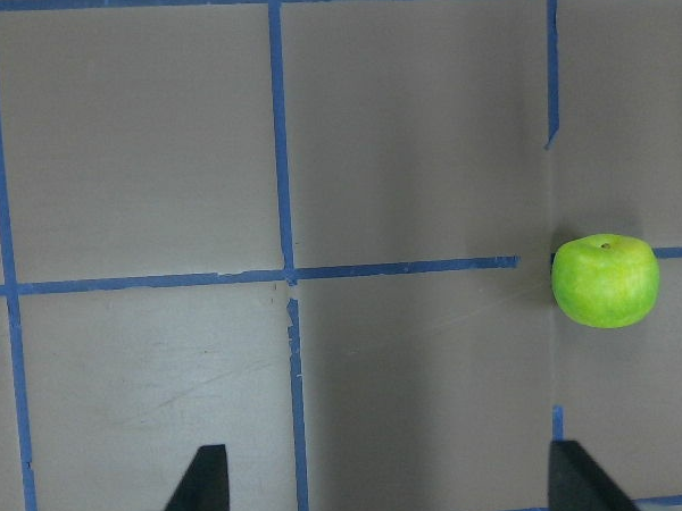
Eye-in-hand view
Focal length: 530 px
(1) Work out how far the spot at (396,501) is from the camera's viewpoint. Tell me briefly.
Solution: Approximately 18.9 in.
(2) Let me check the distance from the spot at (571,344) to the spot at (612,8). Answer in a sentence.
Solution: It's about 11.9 in.
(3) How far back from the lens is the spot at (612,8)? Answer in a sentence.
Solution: The depth is 18.4 in.
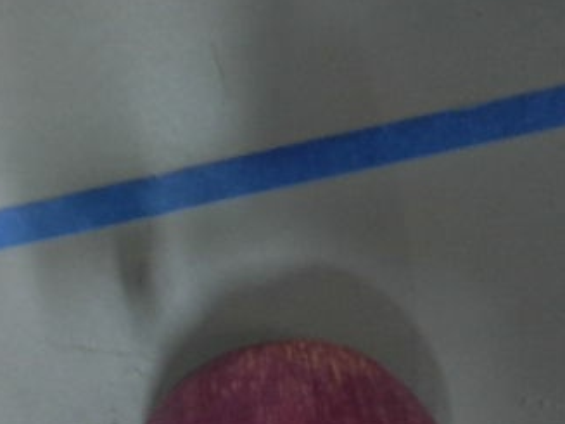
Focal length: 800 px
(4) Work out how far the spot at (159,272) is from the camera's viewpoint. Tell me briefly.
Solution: Approximately 7.6 in.
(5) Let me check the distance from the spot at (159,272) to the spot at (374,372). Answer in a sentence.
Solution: It's about 2.2 in.
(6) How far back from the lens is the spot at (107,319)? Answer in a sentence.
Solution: The depth is 7.7 in.
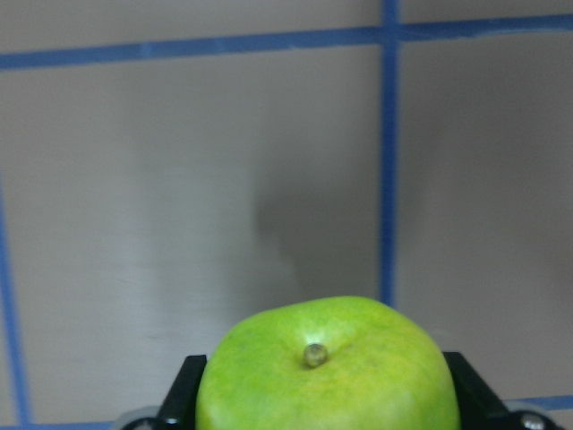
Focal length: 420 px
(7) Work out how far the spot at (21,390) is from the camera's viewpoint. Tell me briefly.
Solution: Approximately 10.6 in.
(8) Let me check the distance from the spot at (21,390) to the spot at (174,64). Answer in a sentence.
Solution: It's about 9.0 in.
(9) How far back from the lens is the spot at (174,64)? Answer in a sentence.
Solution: The depth is 9.3 in.
